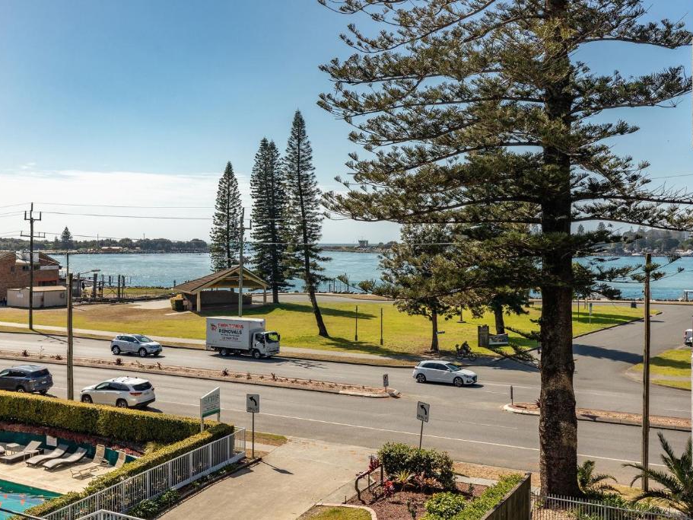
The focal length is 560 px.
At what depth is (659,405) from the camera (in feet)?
87.8

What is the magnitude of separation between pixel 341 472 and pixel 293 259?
126 feet

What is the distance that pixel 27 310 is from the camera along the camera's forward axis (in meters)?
60.6

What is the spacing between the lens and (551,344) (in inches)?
589

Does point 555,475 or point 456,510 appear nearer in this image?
point 456,510

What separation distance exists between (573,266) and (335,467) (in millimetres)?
9849

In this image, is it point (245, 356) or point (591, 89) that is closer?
point (591, 89)

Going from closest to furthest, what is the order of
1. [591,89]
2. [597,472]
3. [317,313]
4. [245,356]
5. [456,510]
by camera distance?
[456,510], [591,89], [597,472], [245,356], [317,313]

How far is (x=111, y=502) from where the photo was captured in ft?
47.9

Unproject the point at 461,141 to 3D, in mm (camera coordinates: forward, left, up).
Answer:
(15251, -3107, 3209)

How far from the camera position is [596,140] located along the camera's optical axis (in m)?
13.7

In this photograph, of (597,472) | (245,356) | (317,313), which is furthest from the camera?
(317,313)

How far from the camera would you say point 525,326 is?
5340 cm

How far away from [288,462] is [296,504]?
340 centimetres

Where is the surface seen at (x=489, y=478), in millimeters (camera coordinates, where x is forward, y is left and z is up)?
(17194, -4361, -6656)

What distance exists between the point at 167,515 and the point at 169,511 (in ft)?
0.83

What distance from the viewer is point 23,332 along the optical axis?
47.0 meters

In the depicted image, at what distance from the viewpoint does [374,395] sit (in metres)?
28.5

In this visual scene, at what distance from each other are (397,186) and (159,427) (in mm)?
12449

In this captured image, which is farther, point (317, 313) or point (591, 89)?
point (317, 313)

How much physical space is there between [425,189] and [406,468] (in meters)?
8.20

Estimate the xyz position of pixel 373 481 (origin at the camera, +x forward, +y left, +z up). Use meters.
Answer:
(17.06, -0.81, -6.69)

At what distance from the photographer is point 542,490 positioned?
48.4 ft
